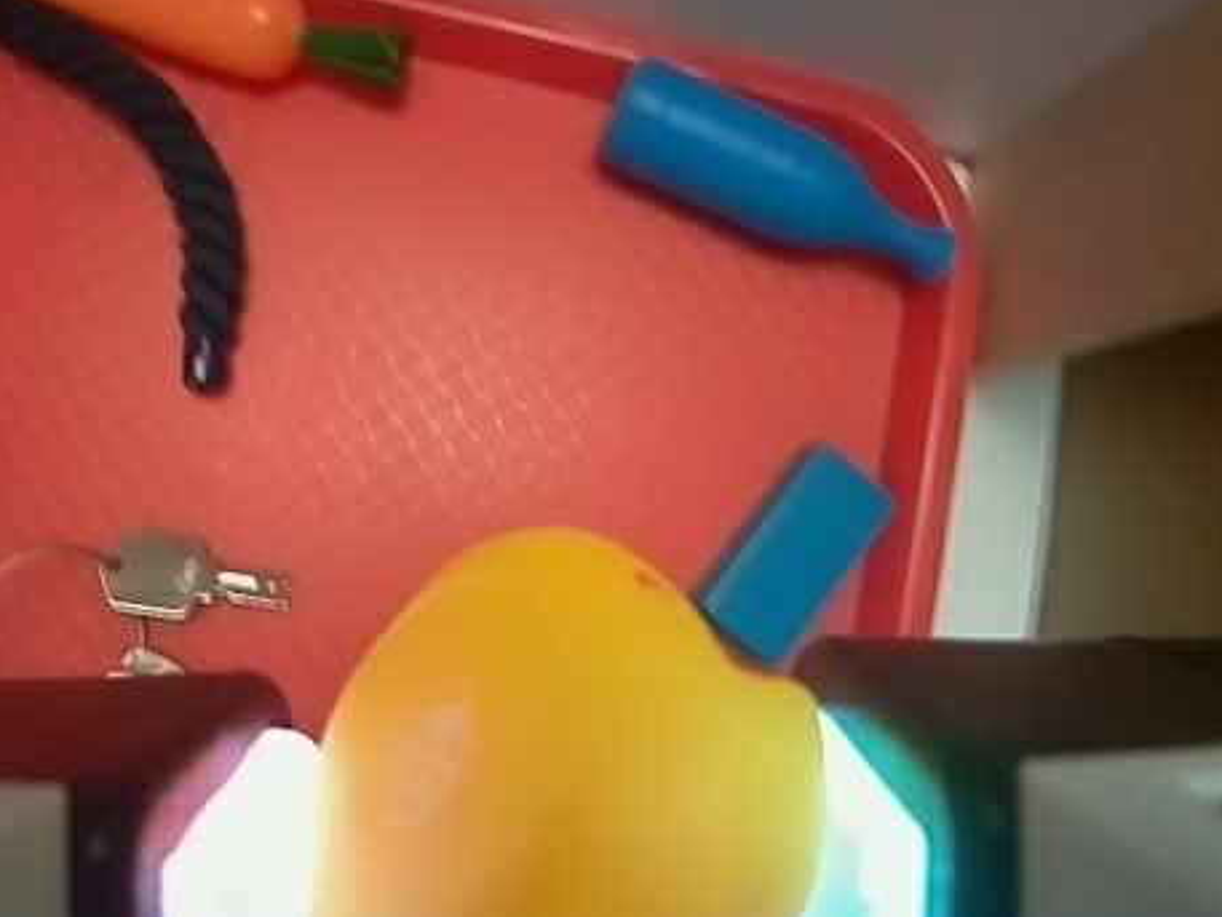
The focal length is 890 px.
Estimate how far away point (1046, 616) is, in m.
0.268
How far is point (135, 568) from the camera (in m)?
0.242
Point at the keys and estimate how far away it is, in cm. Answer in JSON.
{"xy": [177, 573], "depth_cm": 24.3}
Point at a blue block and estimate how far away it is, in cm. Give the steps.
Position in the image: (795, 549)
Opposite edges: (752, 522), (838, 586)
Apparent span = √((838 - 752)² + (586 - 522)²) = 107 px
Physical span ≈ 3.2 cm
Distance from the camera = focal length · physical span / apparent span = 890 · 3.2 / 107 = 26.6 cm
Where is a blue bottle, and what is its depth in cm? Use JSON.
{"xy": [763, 169], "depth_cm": 25.7}
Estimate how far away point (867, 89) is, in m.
0.276
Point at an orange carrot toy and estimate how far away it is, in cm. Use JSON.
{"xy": [188, 17], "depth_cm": 25.2}
